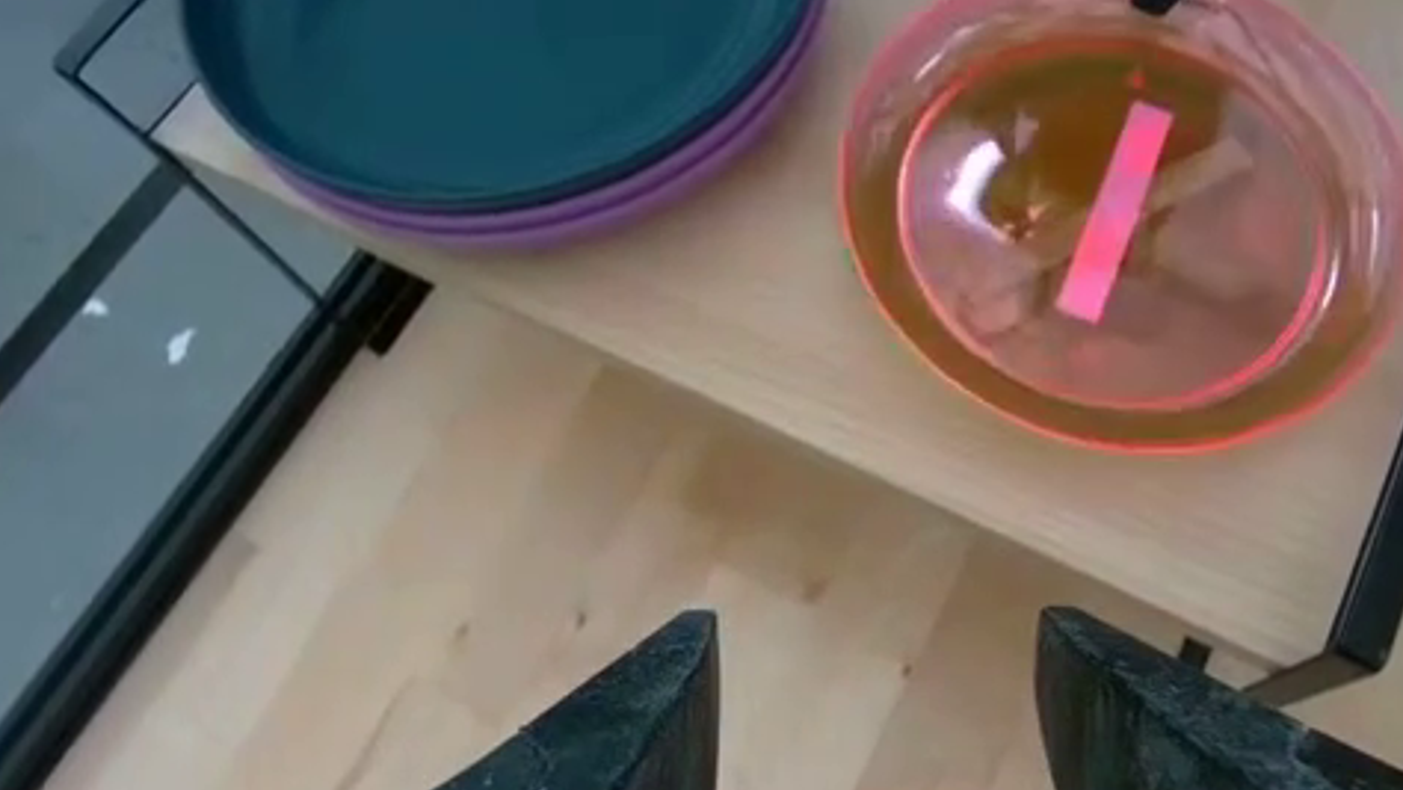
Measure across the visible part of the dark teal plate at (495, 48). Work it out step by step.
Real span: about 15.8 cm
Edge pixels: (202, 75), (762, 75)
Apparent span = 762 - 202 = 560 px
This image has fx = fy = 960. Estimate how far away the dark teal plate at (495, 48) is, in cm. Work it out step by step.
Distance = focal length * real span / apparent span = 960 * 15.8 / 560 = 27.1 cm
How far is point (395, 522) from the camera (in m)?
0.423
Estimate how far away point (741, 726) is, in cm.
38.3
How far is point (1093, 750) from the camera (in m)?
0.091
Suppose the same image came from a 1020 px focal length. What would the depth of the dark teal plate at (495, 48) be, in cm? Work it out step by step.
Distance = focal length * real span / apparent span = 1020 * 15.8 / 560 = 28.8 cm
